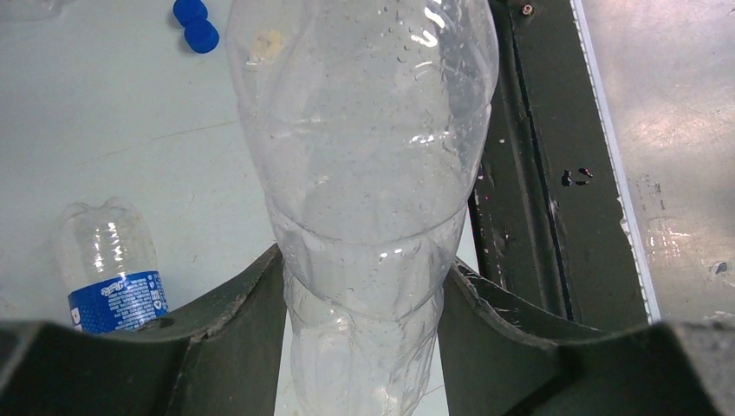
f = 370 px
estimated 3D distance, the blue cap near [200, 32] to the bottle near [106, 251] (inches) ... 8.6
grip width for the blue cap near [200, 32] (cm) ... 2.9
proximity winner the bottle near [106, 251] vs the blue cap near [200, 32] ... bottle
